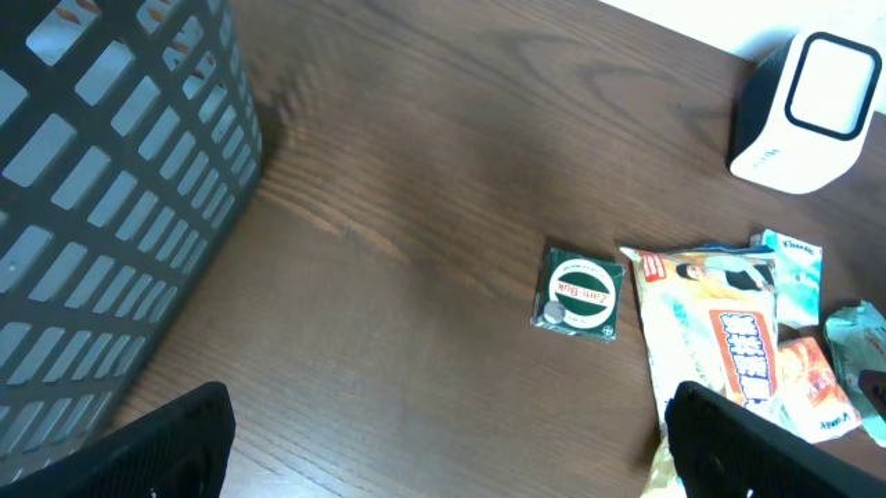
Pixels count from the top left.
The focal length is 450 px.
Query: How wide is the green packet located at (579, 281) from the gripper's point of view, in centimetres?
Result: 6.6 cm
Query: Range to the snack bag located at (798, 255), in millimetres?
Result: 384 mm
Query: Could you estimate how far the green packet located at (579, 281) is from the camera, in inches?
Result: 14.1 in
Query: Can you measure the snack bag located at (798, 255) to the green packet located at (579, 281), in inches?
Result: 7.9 in
